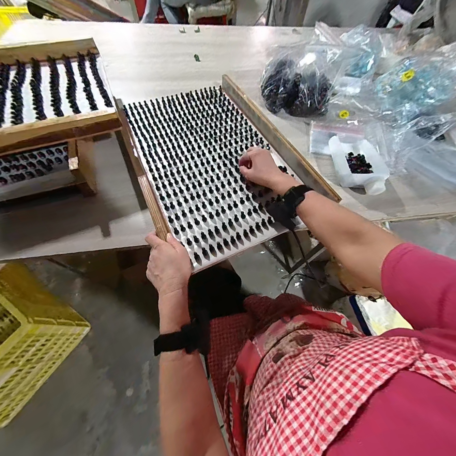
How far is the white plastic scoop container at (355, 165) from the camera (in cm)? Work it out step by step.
Edges: (334, 168), (388, 168)
True size: about 14.6 cm
Size in pixels = 388 - 334 = 54 px
Focal length: about 200 px
Depth = focal length * true size / size in pixels = 200 * 14.6 / 54 = 54.1 cm
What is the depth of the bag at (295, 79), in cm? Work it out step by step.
Edges: (262, 74), (336, 74)
True size: about 23.2 cm
Size in pixels = 336 - 262 = 74 px
Depth = focal length * true size / size in pixels = 200 * 23.2 / 74 = 62.7 cm
